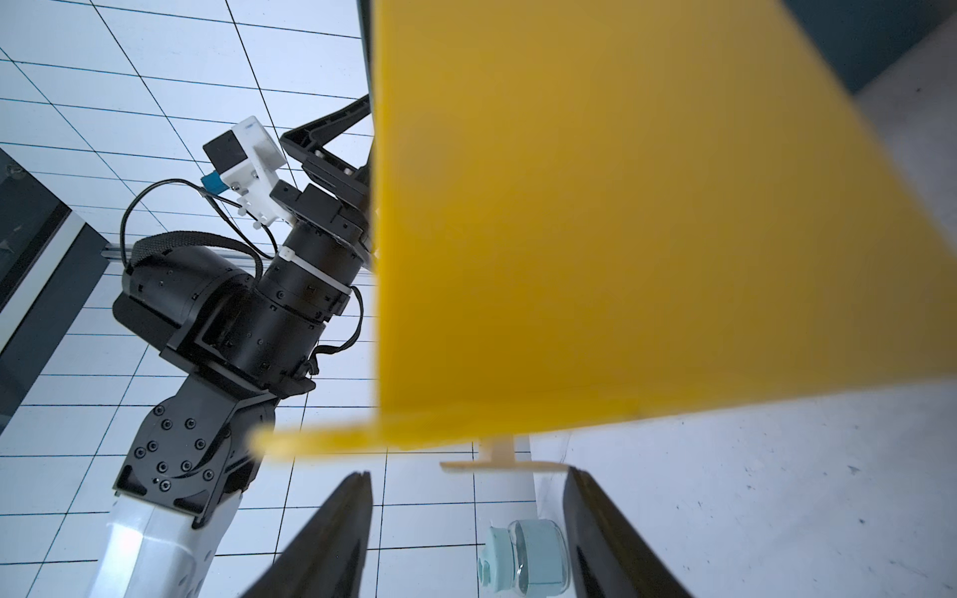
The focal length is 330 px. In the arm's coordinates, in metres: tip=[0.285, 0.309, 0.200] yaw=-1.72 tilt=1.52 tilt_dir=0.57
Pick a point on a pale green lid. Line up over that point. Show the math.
Pale green lid: at (500, 559)
Going straight down, the gripper lands: right of the image
Error right in the image ~ -0.426 m
Error up in the image ~ -0.119 m
Image right, in the arm's axes = (cos(yaw), sin(yaw)) = (cos(-1.72), sin(-1.72)) = (-0.149, -0.989)
Image up, in the arm's axes = (-sin(yaw), cos(yaw)) = (0.989, -0.149)
Move = error right * image right + error up * image up = -0.426 * (-0.149, -0.989) + (-0.119) * (0.989, -0.149) = (-0.054, 0.439) m
Goal = tip + move = (0.285, 0.309) + (-0.054, 0.439) = (0.231, 0.748) m
Length of the move = sqrt((-0.054)**2 + 0.439**2) = 0.442 m
Lined up before moving (within 0.02 m)? 0.442 >= 0.02, so no
